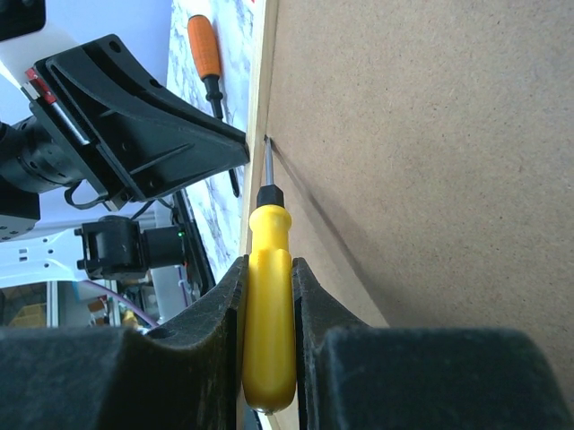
1. Guess how far point (227, 90) is from the lens. [centimeters] Roughly is fine.
34
2. What's the depth to point (19, 15), in centimeters? Roughly is fine.
20
3. How far into the scene is point (551, 399), counting from the camera, in centimeters? Roughly is fine.
3
4. From where this photo was taken, how far away is point (522, 219), in centimeters? Roughly is fine.
8
5. What's farther from the viewpoint: point (12, 218) or point (444, 47)?
point (12, 218)
6. What's the distance from my viewpoint to point (62, 112), in centimeters? Roughly is fine.
21
